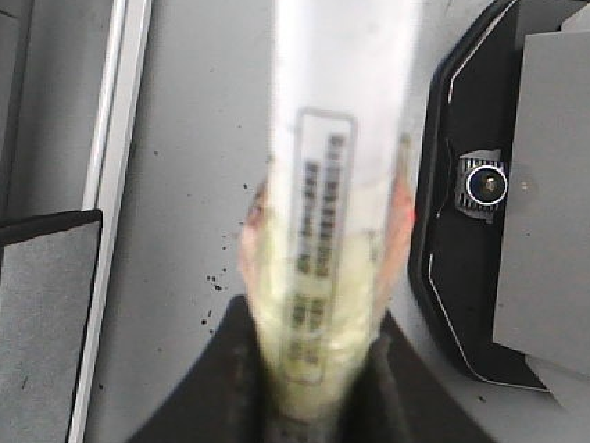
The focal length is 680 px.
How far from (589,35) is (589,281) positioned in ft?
0.796

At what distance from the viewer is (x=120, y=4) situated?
579mm

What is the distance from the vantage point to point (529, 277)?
74.8cm

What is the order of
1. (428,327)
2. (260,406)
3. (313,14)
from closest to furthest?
(313,14) → (260,406) → (428,327)

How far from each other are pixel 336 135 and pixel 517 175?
769 mm

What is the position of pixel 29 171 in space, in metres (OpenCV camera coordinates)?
(-0.386, -0.074, 1.010)

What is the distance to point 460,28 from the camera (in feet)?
3.186

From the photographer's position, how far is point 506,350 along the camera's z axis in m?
0.877

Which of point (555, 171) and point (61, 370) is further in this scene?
point (555, 171)

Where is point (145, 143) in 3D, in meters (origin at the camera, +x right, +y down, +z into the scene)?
(-0.218, -0.113, 0.996)

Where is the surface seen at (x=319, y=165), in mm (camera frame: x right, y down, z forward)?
(3, -6, 71)

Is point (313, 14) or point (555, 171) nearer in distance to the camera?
point (313, 14)

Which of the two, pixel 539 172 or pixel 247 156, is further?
pixel 247 156

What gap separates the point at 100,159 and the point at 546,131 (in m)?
0.466

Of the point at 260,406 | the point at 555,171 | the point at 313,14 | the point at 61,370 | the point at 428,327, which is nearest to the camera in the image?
the point at 313,14

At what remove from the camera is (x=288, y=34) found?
2.54 inches

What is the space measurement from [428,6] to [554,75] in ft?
0.991

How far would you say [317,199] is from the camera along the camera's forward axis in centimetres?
7.5

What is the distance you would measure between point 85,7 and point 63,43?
0.062 metres

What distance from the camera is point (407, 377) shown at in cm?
9.1

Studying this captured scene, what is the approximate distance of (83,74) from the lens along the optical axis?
998 mm

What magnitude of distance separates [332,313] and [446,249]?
82.0cm

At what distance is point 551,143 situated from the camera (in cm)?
72.1
